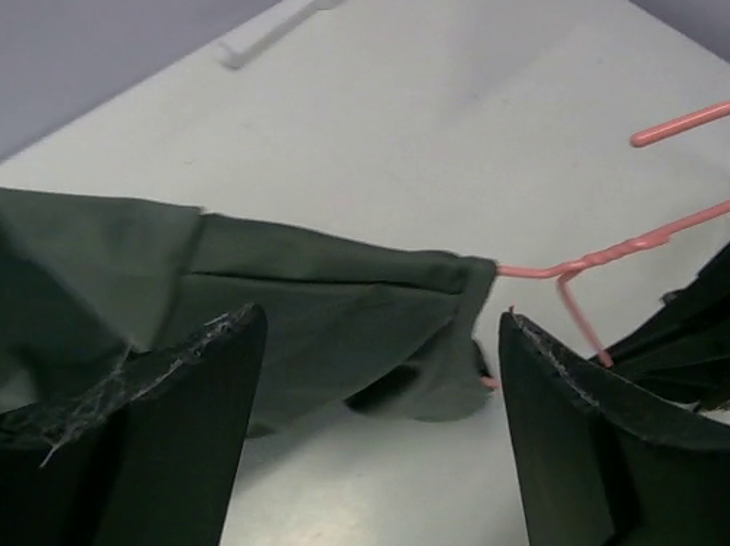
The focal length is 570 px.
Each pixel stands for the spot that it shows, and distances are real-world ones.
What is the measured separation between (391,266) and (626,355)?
17.8 centimetres

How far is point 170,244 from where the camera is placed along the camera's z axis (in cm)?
20.0

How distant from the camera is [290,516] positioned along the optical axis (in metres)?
0.492

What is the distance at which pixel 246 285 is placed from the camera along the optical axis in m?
0.206

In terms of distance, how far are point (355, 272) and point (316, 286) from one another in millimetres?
15

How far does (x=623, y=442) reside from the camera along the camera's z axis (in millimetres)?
65

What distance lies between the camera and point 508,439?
0.511 meters

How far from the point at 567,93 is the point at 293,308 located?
0.592m

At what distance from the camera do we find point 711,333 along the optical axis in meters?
0.289

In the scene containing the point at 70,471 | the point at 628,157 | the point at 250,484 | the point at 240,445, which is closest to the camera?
the point at 70,471

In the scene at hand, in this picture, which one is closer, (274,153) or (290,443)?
(290,443)

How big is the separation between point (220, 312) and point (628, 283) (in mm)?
485

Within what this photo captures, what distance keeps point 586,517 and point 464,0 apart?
80.5cm

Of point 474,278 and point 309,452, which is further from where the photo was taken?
point 309,452

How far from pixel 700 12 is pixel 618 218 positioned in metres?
0.358

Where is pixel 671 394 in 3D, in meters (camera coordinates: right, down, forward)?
(0.180, 0.071, 0.325)

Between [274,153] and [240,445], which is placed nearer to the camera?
[240,445]

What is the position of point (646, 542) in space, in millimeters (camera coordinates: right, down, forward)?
(31, 30, 62)

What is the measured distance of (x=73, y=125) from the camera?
0.685 m

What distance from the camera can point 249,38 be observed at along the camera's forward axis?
715mm

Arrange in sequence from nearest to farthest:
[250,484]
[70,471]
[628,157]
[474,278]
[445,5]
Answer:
[70,471] → [474,278] → [250,484] → [628,157] → [445,5]

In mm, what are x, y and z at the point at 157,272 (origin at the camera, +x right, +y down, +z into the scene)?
(-70, 0, 199)

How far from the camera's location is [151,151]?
26.18 inches
